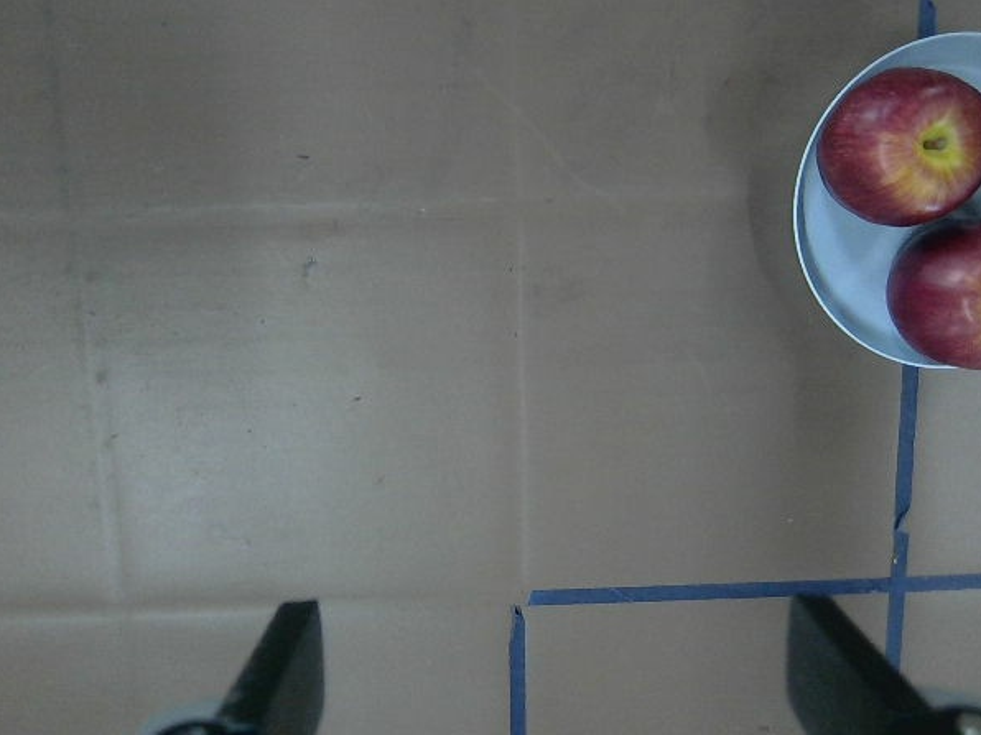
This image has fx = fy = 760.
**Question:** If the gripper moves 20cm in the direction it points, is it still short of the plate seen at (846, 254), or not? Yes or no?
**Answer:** yes

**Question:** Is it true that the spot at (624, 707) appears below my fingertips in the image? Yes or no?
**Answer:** Yes.

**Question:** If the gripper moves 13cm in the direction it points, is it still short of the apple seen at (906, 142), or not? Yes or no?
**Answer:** yes

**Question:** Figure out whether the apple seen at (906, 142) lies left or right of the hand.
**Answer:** Right, that's it.

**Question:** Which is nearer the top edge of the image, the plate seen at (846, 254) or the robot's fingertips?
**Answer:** The plate seen at (846, 254) is closer to the top edge than the robot's fingertips.

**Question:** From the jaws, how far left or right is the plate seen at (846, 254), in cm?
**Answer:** 19.0cm right, more or less.

